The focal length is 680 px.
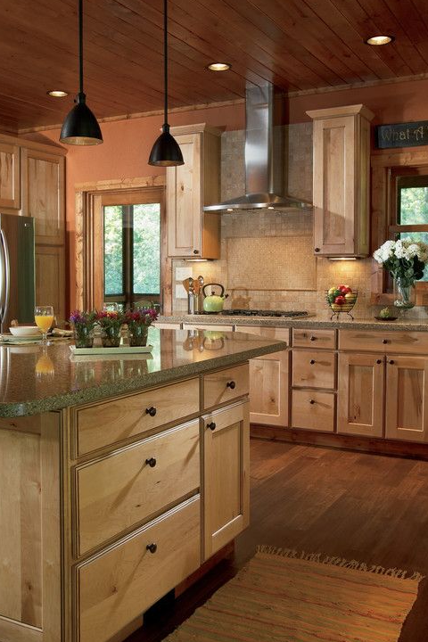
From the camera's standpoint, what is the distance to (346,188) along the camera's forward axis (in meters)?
5.17

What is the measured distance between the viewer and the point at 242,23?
4141 mm

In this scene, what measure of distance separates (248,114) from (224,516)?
3.70 meters

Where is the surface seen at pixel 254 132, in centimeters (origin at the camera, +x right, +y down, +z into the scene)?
(33, -155, 554)

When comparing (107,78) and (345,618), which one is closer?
(345,618)

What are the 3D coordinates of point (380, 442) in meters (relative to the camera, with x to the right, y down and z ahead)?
(1.19, 0.87, 4.93)

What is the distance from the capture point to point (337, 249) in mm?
5233

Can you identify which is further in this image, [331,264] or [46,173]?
[46,173]

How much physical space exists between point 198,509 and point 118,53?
11.1 ft

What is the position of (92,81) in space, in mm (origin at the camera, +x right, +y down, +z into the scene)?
(-975, -1918, 5370)

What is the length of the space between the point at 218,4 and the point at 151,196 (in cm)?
271

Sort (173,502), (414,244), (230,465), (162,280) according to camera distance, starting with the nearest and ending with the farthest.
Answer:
(173,502), (230,465), (414,244), (162,280)

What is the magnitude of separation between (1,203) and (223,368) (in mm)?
3988

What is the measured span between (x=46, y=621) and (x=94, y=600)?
0.15 metres

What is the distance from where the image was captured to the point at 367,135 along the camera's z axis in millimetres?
5287

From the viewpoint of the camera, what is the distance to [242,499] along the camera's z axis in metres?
3.07

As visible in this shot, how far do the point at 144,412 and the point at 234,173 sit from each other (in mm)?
3973

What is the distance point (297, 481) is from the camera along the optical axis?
13.8 feet

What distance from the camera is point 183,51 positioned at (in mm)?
4639

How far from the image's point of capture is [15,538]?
202 centimetres

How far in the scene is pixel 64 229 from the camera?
6.82m

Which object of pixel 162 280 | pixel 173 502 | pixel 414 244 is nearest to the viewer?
pixel 173 502

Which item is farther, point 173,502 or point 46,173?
point 46,173
